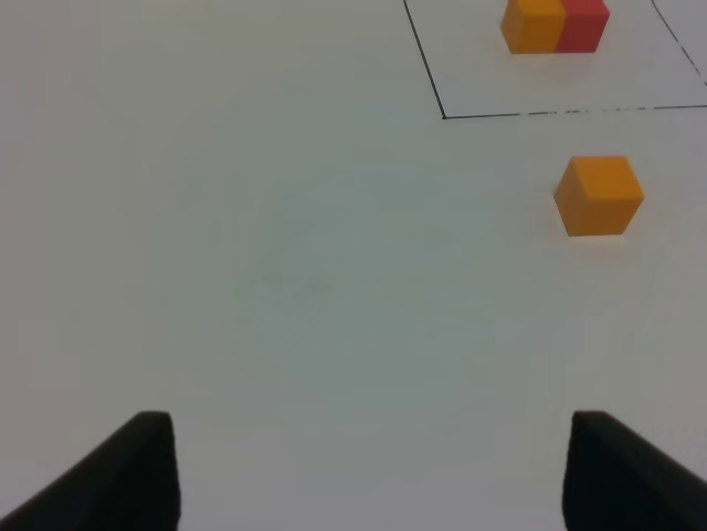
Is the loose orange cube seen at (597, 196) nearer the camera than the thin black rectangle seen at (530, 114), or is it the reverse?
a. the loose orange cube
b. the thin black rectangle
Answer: a.
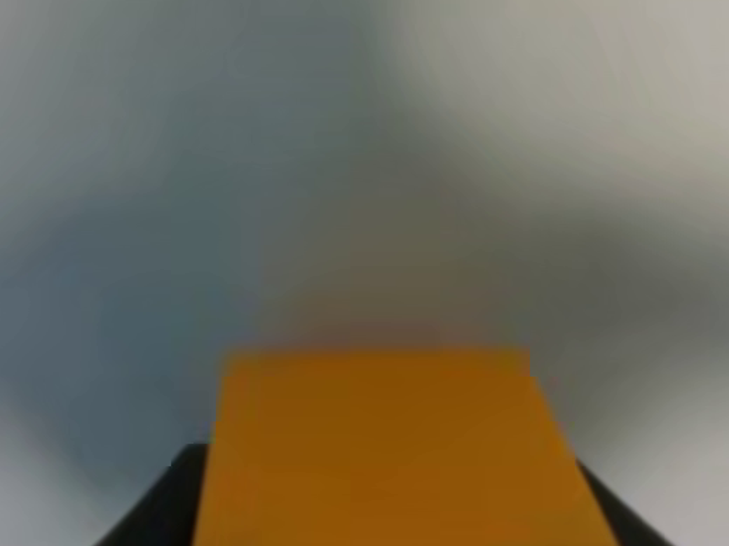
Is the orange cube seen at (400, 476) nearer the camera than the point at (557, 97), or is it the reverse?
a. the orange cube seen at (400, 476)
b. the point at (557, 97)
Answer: a.
